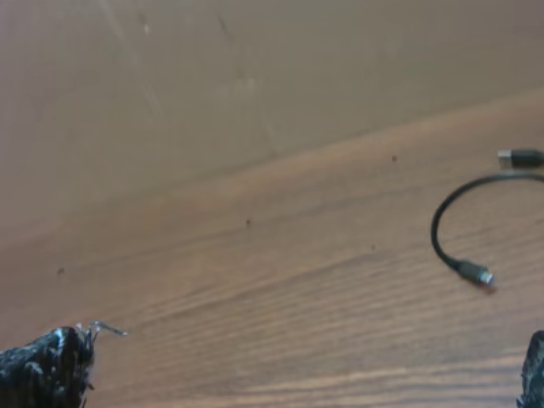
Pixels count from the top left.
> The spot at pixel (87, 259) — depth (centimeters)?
I'd say 59.5 centimeters.
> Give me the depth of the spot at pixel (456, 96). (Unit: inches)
The camera is 21.5 inches from the spot at pixel (456, 96).
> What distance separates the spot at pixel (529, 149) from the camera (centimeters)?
The depth is 39.0 centimeters.
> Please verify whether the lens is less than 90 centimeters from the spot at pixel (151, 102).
Yes.
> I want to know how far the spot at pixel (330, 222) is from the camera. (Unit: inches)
17.6 inches or so.
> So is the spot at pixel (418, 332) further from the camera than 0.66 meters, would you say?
No.
